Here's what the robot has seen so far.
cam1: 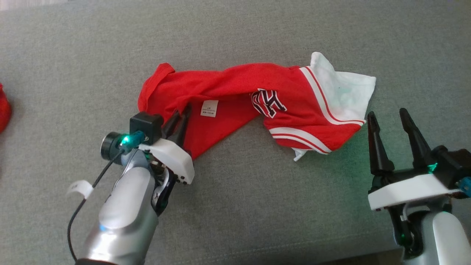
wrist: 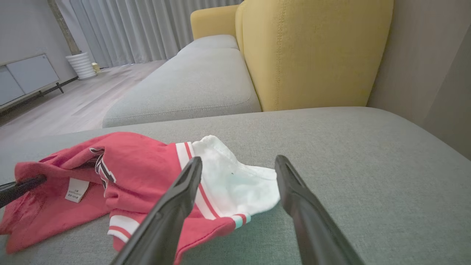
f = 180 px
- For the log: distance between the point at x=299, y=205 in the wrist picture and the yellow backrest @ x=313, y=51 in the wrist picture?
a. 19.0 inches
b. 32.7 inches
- a
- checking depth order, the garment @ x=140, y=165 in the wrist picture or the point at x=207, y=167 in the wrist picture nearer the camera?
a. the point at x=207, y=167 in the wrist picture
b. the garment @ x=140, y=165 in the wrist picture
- b
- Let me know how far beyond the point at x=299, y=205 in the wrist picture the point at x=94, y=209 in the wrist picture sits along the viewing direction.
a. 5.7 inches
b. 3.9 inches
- a
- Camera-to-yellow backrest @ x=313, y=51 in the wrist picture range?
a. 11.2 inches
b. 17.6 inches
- b
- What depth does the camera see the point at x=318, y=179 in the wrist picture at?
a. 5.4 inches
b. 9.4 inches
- b
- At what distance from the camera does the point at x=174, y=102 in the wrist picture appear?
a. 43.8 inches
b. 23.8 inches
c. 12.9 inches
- b
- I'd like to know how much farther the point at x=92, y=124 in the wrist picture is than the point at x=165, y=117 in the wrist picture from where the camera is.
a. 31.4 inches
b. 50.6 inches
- a
